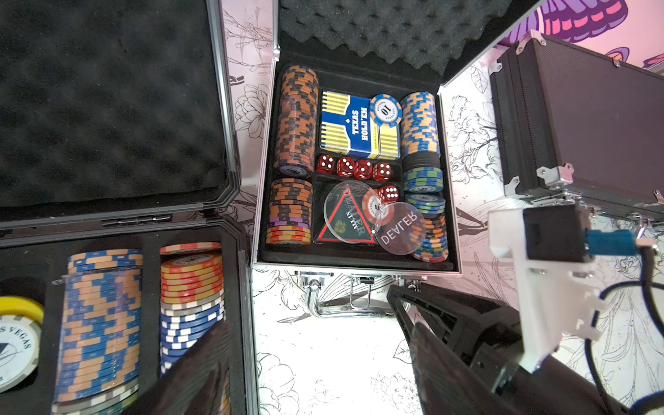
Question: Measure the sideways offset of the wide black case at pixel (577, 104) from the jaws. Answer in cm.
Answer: right 31.7 centimeters

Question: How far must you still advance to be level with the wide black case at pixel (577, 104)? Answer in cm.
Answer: 24.4 centimeters

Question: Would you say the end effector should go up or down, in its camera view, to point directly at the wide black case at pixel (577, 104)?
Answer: up

